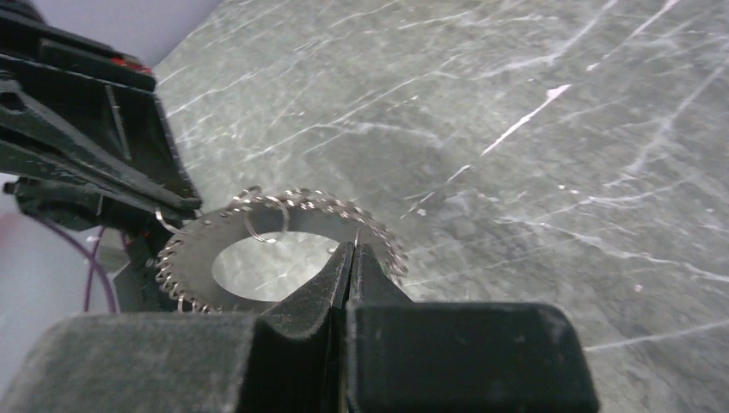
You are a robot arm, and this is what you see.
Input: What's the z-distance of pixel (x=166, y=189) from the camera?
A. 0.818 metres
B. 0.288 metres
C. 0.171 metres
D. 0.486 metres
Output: C
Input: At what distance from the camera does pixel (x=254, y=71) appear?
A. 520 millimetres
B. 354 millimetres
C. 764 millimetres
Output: A
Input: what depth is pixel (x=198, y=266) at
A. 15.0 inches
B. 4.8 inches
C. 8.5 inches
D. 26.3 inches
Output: C
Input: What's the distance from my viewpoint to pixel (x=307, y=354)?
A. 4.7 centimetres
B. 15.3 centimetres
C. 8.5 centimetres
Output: A
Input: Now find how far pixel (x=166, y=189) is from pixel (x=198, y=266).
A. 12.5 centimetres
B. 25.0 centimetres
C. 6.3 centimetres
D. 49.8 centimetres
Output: C
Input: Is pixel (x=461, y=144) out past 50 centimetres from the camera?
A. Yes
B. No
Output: B
